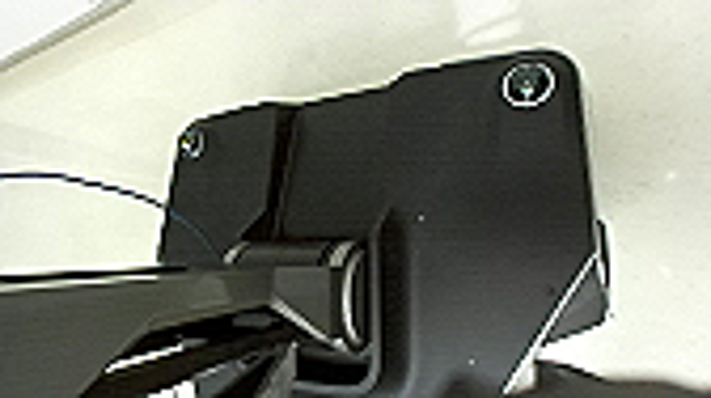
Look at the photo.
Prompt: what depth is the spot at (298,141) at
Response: 24.8 in.

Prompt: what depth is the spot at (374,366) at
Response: 16.1 in.

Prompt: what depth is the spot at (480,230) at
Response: 16.9 in.

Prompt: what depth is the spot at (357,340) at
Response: 15.9 in.

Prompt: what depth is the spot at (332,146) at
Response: 23.4 in.

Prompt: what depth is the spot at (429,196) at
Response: 18.0 in.

